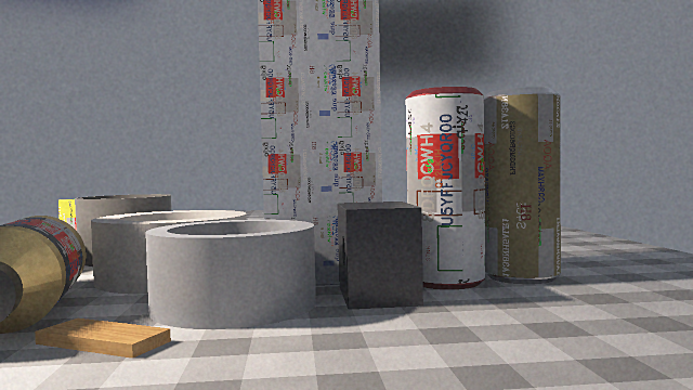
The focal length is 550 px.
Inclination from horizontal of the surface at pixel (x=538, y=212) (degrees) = 90
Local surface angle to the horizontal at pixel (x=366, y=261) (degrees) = 90
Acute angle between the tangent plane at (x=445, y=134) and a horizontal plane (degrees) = 90
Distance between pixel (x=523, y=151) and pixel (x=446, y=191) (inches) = 2.4
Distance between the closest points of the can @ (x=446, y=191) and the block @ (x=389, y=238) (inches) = 0.2
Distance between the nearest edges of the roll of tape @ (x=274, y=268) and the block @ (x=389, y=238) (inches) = 0.7
